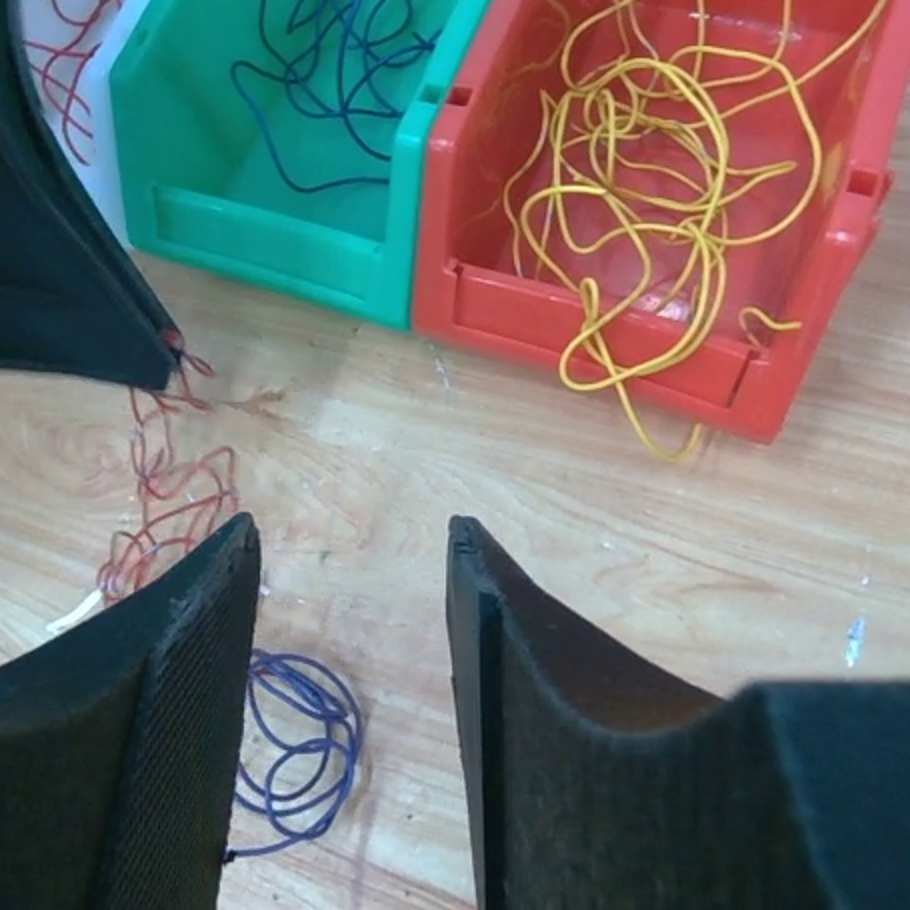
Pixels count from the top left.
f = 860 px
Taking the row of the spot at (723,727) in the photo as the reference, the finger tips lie above it.
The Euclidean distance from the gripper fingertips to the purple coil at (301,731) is 6 inches.
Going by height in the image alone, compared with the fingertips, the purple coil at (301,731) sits lower.
